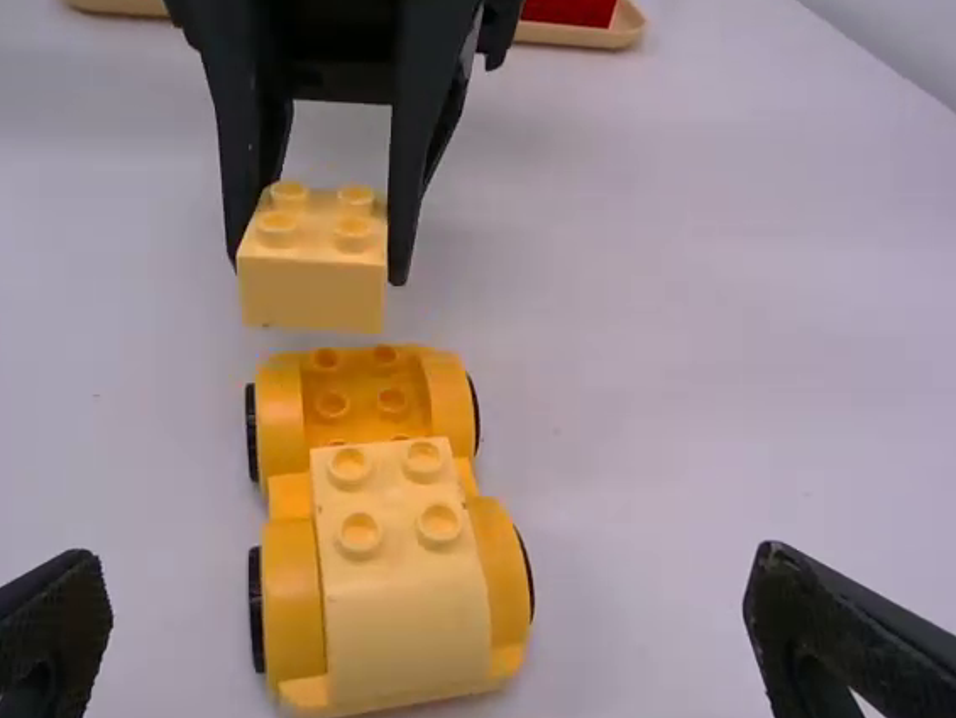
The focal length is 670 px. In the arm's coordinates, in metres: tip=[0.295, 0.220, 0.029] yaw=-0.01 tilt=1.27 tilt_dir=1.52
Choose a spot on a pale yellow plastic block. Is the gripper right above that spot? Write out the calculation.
Pale yellow plastic block: pixel (403, 603)
Going straight down, the gripper lands at: (398, 685)
Error right in the picture ~ 0.000 m
Error up in the picture ~ 0.012 m
Picture right, in the arm's axes = (cos(yaw), sin(yaw)) = (cos(-0.01), sin(-0.01)) = (1.000, -0.010)
Picture up, in the arm's axes = (-sin(yaw), cos(yaw)) = (0.010, 1.000)
Move = error right * picture right + error up * picture up = 0.000 * (1.000, -0.010) + 0.012 * (0.010, 1.000) = (0.000, 0.012) m
New position = tip + move = (0.295, 0.220) + (0.000, 0.012) = (0.295, 0.232) m
Distance to move = sqrt(0.000**2 + 0.012**2) = 0.012 m
Lined up (within 0.02 m)? 0.012 < 0.02, so yes
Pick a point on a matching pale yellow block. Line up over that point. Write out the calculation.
Matching pale yellow block: pixel (312, 280)
Going straight down, the gripper lands at: (398, 685)
Error right in the picture ~ -0.025 m
Error up in the picture ~ 0.067 m
Picture right, in the arm's axes = (cos(yaw), sin(yaw)) = (cos(-0.01), sin(-0.01)) = (1.000, -0.010)
Picture up, in the arm's axes = (-sin(yaw), cos(yaw)) = (0.010, 1.000)
Move = error right * picture right + error up * picture up = -0.025 * (1.000, -0.010) + 0.067 * (0.010, 1.000) = (-0.024, 0.067) m
New position = tip + move = (0.295, 0.220) + (-0.024, 0.067) = (0.271, 0.287) m
Distance to move = sqrt((-0.024)**2 + 0.067**2) = 0.071 m
Lined up before moving (within 0.02 m)? 0.071 >= 0.02, so no
